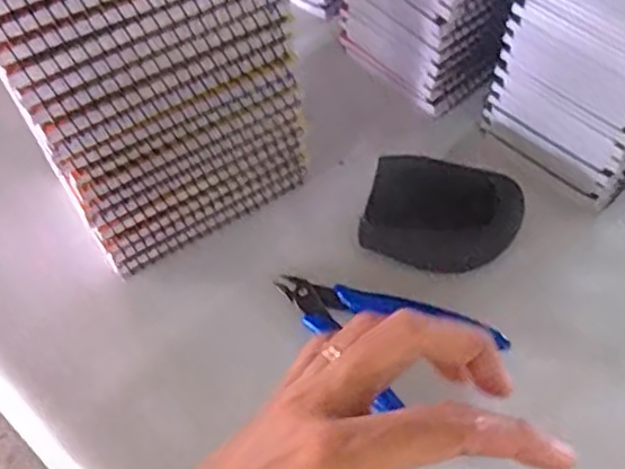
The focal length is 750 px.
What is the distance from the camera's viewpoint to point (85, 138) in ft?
1.102

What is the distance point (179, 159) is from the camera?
383 mm

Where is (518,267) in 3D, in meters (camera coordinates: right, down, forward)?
(0.115, 0.019, 0.423)

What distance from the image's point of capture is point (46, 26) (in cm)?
29.1

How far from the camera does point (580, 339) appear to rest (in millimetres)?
402

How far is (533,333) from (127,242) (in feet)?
0.732

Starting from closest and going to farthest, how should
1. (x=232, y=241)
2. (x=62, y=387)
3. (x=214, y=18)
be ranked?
(x=214, y=18)
(x=62, y=387)
(x=232, y=241)

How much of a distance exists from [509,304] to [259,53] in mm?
189

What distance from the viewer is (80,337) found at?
41.1 cm

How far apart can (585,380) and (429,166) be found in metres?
0.142

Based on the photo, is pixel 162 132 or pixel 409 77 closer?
pixel 162 132

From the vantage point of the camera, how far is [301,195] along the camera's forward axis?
45.1cm

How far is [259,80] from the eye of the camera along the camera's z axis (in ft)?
1.224

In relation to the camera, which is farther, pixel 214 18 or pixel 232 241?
pixel 232 241

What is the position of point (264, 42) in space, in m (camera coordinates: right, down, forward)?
(-0.023, -0.092, 0.357)

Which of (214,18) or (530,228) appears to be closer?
(214,18)

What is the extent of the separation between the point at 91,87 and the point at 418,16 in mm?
213

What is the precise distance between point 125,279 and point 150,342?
1.71 inches

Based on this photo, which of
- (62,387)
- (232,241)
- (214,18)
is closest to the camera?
(214,18)

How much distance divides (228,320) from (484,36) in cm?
23.2

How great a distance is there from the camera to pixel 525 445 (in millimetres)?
247

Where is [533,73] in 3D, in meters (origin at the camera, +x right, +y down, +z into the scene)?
(0.125, -0.091, 0.427)

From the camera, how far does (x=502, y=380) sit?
0.864ft
